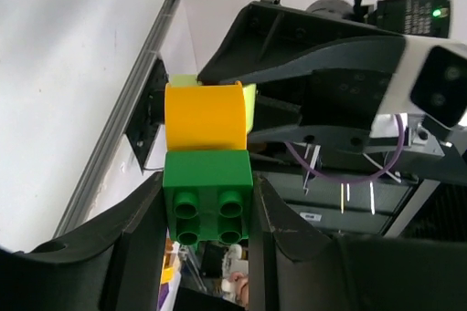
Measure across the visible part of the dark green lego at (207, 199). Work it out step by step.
Physical size ≈ 3.4 cm
Endpoints: (207, 150), (207, 240)
Size in the image = 240 - 150 = 90 px
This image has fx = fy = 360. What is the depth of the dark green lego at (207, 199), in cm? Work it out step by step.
Distance from the camera = focal length * physical size / size in the image = 360 * 3.4 / 90 = 13.6 cm
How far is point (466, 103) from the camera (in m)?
0.209
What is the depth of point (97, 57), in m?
0.494
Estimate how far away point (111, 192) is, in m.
0.553
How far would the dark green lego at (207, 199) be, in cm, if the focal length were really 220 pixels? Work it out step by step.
Distance from the camera = focal length * physical size / size in the image = 220 * 3.4 / 90 = 8.3 cm
